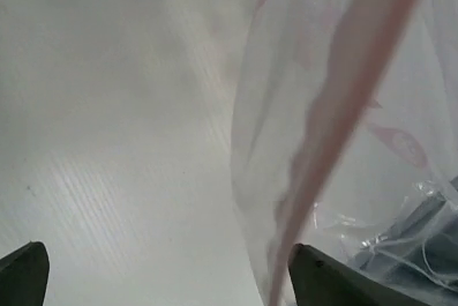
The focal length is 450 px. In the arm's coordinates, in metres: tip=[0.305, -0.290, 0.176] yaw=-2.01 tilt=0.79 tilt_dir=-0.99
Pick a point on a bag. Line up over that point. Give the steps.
Bag: pixel (427, 206)
Going straight down, the gripper lands at: (58, 177)
Gap right in the image ~ 0.381 m
Gap up in the image ~ -0.058 m
Image right, in the arm's axes = (cos(yaw), sin(yaw)) = (cos(-2.01), sin(-2.01)) = (-0.425, -0.905)
Image up, in the arm's axes = (-sin(yaw), cos(yaw)) = (0.905, -0.425)
Move = gap right * image right + gap up * image up = 0.381 * (-0.425, -0.905) + (-0.058) * (0.905, -0.425) = (-0.214, -0.320) m
Target = tip + move = (0.305, -0.290) + (-0.214, -0.320) = (0.091, -0.610) m
Length of the move = sqrt((-0.214)**2 + (-0.320)**2) = 0.385 m
Lined up before moving (within 0.02 m)? 0.385 >= 0.02, so no
